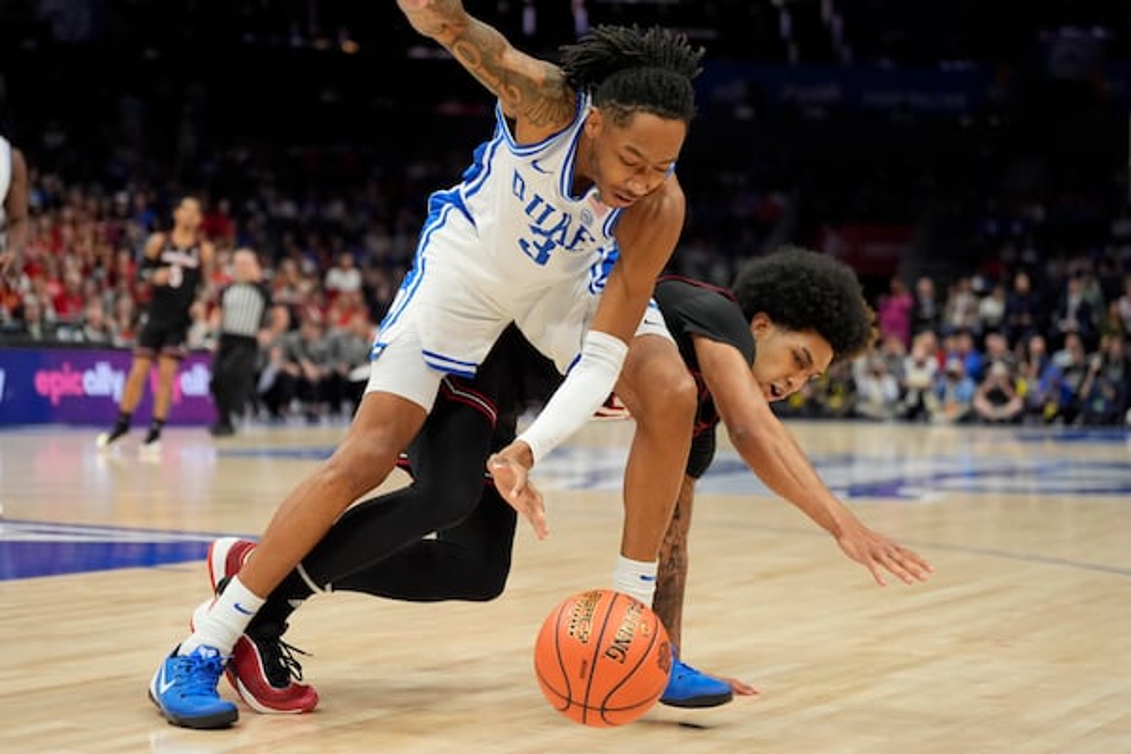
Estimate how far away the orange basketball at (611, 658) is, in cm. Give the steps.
Opposite edges: (532, 658), (672, 658)
Physical size ≈ 29.5 cm
Size in pixels = 672 − 532 = 140 px
Focal length ≈ 1660 px
Distance from the camera = focal length × physical size ÷ size in pixels = 1660 × 29.5 ÷ 140 = 349.8 cm
